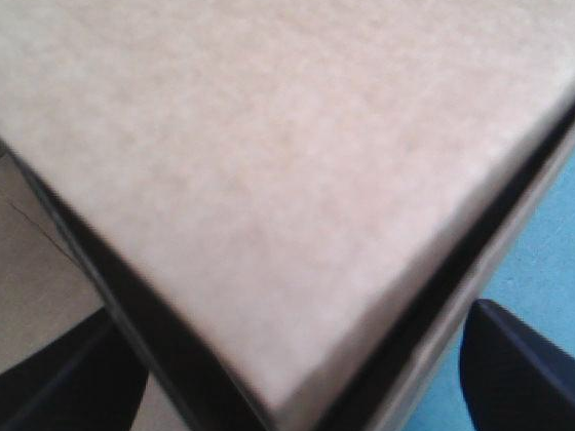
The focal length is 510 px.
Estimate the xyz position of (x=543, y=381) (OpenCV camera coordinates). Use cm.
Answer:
(4.3, 2.8, 8.5)

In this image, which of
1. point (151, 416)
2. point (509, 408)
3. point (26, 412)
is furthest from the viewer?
point (151, 416)

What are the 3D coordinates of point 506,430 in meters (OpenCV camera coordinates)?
(0.042, 0.041, 0.099)

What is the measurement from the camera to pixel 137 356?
0.114 m

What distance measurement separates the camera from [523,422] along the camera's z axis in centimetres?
9.2

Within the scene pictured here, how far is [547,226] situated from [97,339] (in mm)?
233

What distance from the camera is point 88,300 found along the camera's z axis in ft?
0.899

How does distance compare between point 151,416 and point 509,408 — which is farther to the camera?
point 151,416

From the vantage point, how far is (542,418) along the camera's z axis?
0.086 meters

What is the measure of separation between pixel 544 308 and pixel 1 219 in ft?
0.968

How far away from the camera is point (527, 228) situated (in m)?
0.259

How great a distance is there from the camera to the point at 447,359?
0.780ft

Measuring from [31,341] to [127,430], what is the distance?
183 millimetres

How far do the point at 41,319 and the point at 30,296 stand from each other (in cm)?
1.6

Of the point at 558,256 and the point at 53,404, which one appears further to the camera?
the point at 558,256

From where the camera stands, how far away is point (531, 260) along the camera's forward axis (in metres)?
0.252

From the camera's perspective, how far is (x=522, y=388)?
0.093m

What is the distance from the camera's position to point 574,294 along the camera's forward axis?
0.798 ft

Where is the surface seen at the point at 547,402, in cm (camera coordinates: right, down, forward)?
(4.3, 3.1, 8.4)

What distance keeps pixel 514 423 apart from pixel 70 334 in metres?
0.085

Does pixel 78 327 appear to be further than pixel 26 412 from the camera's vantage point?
Yes

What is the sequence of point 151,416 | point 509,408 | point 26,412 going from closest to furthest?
1. point 26,412
2. point 509,408
3. point 151,416
